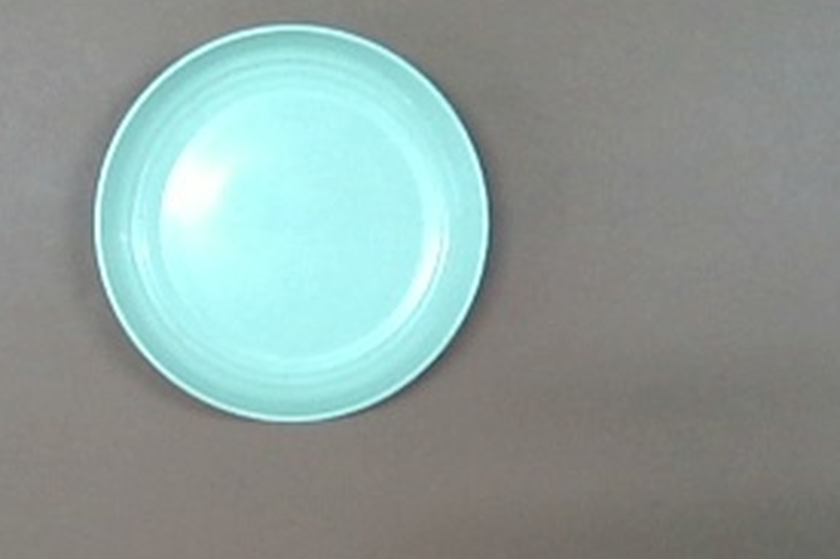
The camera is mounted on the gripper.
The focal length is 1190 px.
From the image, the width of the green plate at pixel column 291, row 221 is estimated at 20 cm.
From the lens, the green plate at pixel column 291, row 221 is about 62 cm away.
